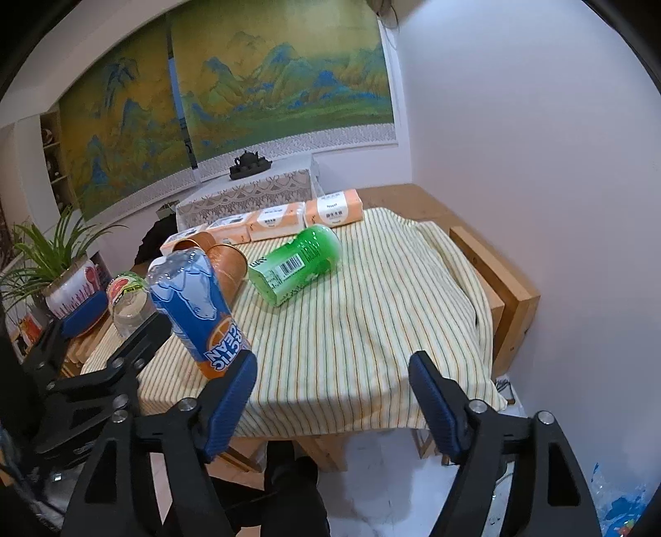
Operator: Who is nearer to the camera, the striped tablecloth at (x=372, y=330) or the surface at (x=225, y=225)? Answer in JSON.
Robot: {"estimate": "striped tablecloth at (x=372, y=330)"}
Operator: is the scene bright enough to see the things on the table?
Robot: yes, it's well lit
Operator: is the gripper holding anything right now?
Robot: no, the jaws are open and empty
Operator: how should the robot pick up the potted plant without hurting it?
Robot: grip the pot, not the leaves
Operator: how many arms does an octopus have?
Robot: eight
